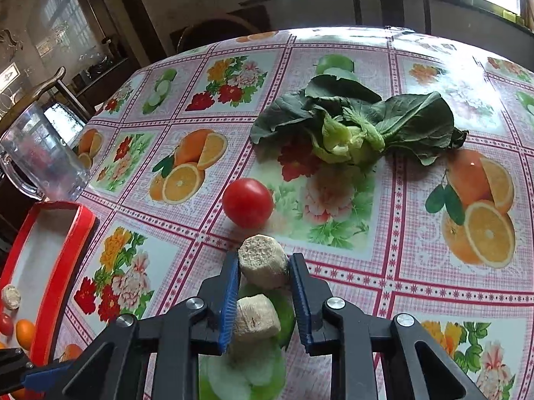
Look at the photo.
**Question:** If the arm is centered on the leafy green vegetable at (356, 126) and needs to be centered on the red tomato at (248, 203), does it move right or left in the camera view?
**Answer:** left

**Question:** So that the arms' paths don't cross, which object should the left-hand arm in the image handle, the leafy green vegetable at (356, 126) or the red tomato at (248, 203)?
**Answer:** the red tomato

